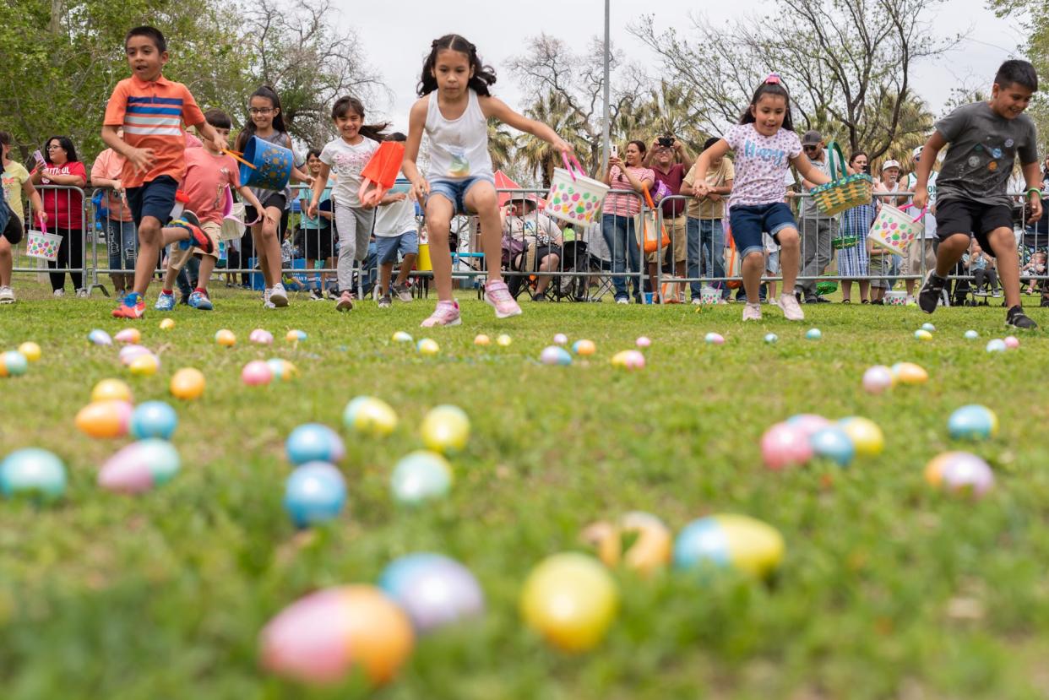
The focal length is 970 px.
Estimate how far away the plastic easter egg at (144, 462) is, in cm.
209.4
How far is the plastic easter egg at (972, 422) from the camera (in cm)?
271.3
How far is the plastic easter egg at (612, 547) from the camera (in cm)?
165.5
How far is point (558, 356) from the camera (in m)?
4.414
